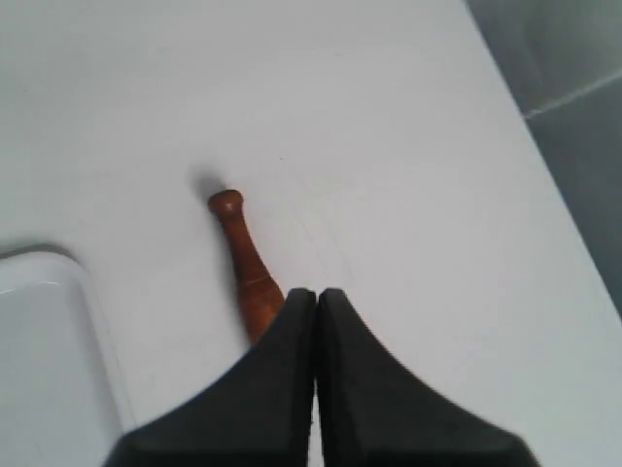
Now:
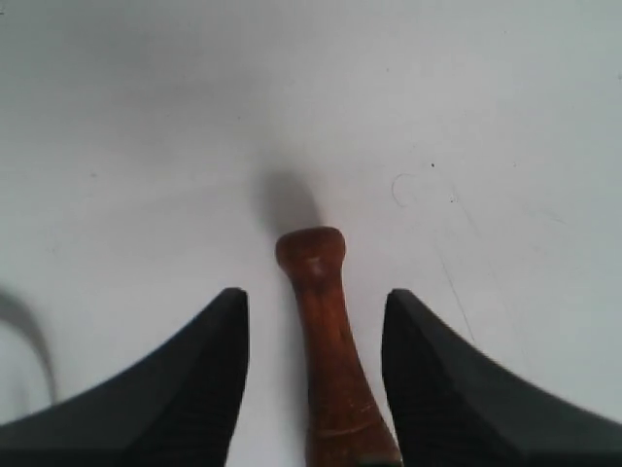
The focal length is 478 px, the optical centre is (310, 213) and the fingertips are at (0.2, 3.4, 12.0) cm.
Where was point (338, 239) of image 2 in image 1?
[238, 195]
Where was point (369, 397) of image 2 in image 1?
[264, 266]
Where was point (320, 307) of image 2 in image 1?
[235, 228]
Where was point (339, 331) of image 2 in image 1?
[245, 238]
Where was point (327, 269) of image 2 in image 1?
[235, 209]
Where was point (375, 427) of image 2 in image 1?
[268, 279]
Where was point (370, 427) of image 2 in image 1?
[266, 279]
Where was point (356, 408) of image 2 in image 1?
[258, 270]
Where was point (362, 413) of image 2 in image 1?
[261, 272]
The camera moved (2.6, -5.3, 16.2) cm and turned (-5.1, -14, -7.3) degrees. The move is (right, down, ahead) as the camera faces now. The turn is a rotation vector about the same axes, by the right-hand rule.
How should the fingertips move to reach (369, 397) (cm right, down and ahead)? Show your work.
Match in image 1: (264, 266)
Lens distortion: small
With the camera's turn undone = (264, 266) rotated by (5.1, 14, 7.3) degrees = (377, 225)
Parallax in y = 225 - 397 = -172 px
Pixels from centre = 225 - 213 = 12 px
Depth = (focal length * move down - pixels from centre * move ahead) / parallax = (478 * (-5.3) - 12 * 16.2) / (-172) = (-2533.4 - 194.4) / (-172) = -2727.8 / (-172) = 15.9 cm
Right of the camera = (x - centre x) * depth / focal length = (369 - 310) * 15.9 / 478 = 2.0 cm
Down from the camera = (y - centre y) * depth / focal length = (397 - 213) * 15.9 / 478 = 6.1 cm
From the fingertips = (right, down, depth) - fingertips = (2.0, 6.1, 15.9) - (0.2, 3.4, 12.0) = (1.8, 2.7, 3.9) cm
Between the fingers? no
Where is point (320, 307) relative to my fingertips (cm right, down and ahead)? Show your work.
Match in image 1: (235, 228)
Lens distortion: small
With the camera's turn undone = (235, 228) rotated by (5.1, 14, 7.3) degrees = (354, 183)
Parallax in y = 183 - 307 = -124 px
Pixels from centre = 183 - 213 = -30 px
Depth = (focal length * move down - pixels from centre * move ahead) / parallax = (478 * (-5.3) - (-30) * 16.2) / (-124) = (-2533.4 - (-486)) / (-124) = -2047.4 / (-124) = 16.5 cm
Right of the camera = (x - centre x) * depth / focal length = (320 - 310) * 16.5 / 478 = 0.3 cm
Down from the camera = (y - centre y) * depth / focal length = (307 - 213) * 16.5 / 478 = 3.2 cm
From the fingertips = (right, down, depth) - fingertips = (0.3, 3.2, 16.5) - (0.2, 3.4, 12.0) = (0.1, -0.2, 4.5) cm
Between the fingers? no
